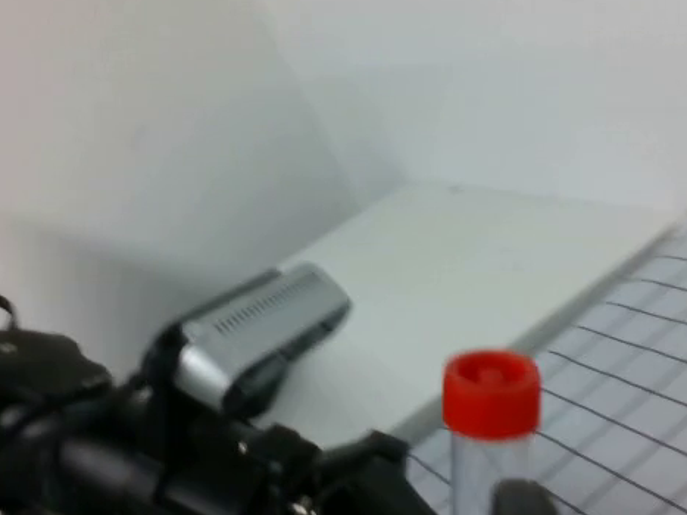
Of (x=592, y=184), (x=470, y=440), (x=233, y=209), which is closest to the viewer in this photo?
(x=470, y=440)

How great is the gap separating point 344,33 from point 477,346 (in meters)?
0.605

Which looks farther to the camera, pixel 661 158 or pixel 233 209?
pixel 233 209

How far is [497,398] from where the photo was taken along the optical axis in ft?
0.788

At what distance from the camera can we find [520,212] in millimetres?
1113

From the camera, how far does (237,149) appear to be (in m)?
1.484

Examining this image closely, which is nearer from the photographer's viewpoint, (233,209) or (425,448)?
(425,448)

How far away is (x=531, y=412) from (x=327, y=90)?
1.250m

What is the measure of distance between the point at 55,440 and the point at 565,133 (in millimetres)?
761

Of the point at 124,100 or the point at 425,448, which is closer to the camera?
the point at 425,448

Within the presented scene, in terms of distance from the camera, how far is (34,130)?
4.243 ft

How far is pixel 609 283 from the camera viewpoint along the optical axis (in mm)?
878

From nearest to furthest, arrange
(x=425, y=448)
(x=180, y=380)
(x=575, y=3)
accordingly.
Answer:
(x=180, y=380), (x=425, y=448), (x=575, y=3)

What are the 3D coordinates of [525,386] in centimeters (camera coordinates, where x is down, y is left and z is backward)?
(3.5, -5.0, -24.3)

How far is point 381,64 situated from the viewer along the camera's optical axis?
1256mm

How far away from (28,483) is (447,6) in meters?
0.818

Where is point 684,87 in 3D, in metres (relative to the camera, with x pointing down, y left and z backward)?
(-0.148, -0.298, -0.794)

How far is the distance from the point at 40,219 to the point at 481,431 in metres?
1.197

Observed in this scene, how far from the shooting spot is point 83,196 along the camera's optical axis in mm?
1359

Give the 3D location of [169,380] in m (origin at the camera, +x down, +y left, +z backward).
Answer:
(0.042, 0.059, -0.301)

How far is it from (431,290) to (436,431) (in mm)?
241

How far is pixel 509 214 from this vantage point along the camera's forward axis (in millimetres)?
1124

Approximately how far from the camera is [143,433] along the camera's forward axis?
327 mm
